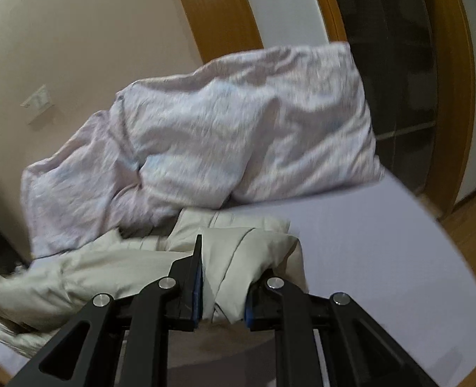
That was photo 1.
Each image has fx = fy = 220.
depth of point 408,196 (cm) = 38.1
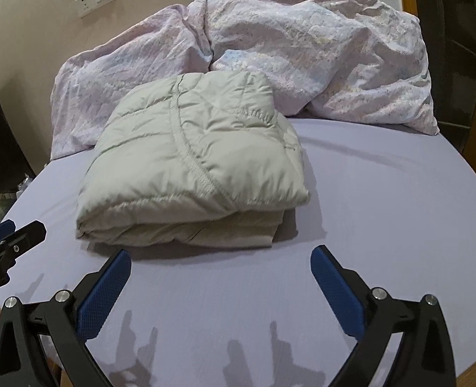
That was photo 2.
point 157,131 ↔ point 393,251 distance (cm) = 31.6
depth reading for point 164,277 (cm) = 22.1
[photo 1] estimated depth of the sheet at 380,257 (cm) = 30.0
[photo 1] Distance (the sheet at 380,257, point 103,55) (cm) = 80.4
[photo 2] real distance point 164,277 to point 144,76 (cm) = 45.9
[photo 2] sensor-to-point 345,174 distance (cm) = 31.0
